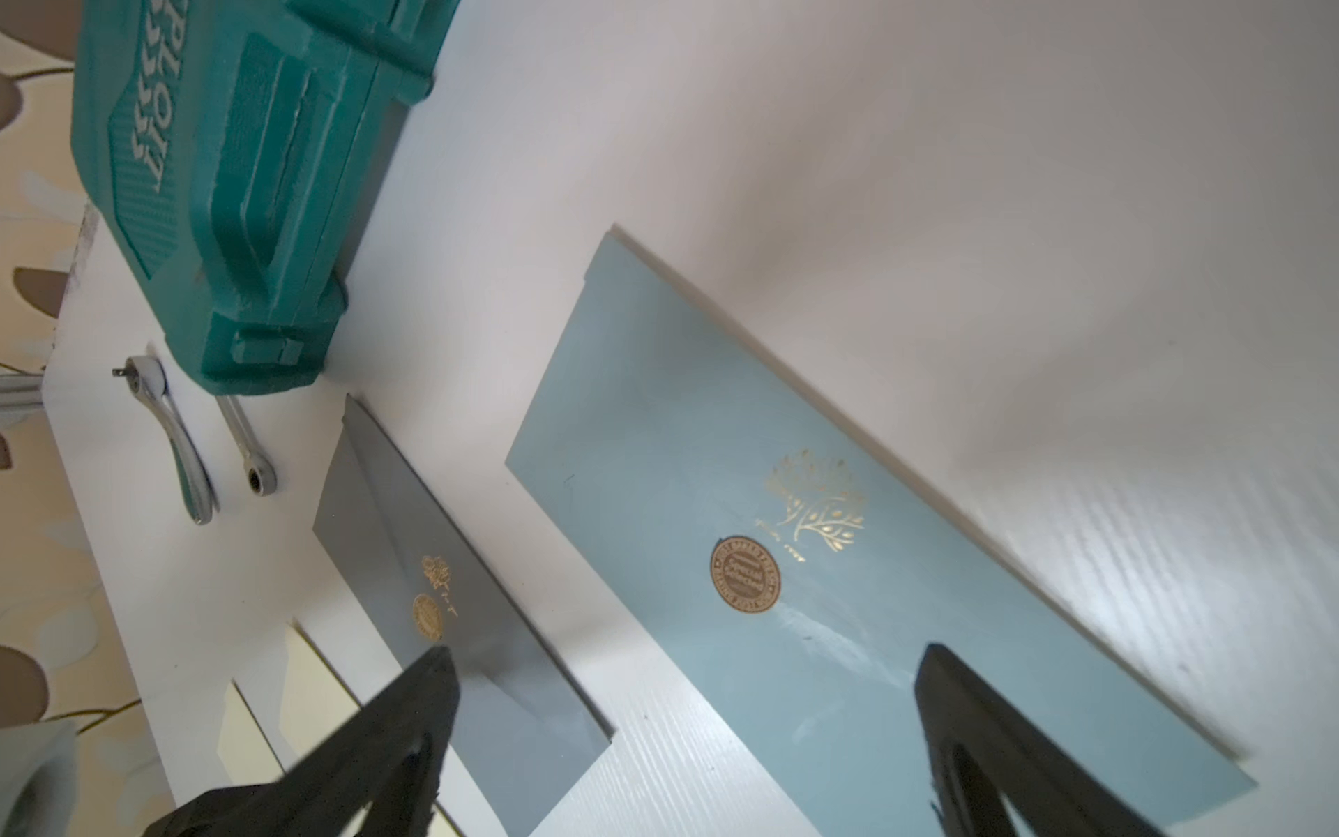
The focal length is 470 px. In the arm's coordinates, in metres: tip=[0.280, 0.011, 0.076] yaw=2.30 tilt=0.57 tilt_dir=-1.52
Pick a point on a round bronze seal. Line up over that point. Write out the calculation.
Round bronze seal: at (745, 575)
Going straight down, the gripper lands at: (778, 546)
Error right in the picture ≈ -0.011 m
Error up in the picture ≈ -0.012 m
Picture right, in the arm's axes = (cos(yaw), sin(yaw)) = (cos(2.30), sin(2.30)) = (-0.666, 0.746)
Picture up, in the arm's axes = (-sin(yaw), cos(yaw)) = (-0.746, -0.666)
Move = error right · picture right + error up · picture up = -0.011 · (-0.666, 0.746) + (-0.012) · (-0.746, -0.666) = (0.016, 0.000) m
Goal = tip + move = (0.280, 0.011) + (0.016, 0.000) = (0.296, 0.011) m
Distance to move = √(0.016² + 0.000²) = 0.016 m
Lined up already (within 0.02 m)? 0.016 < 0.02, so yes
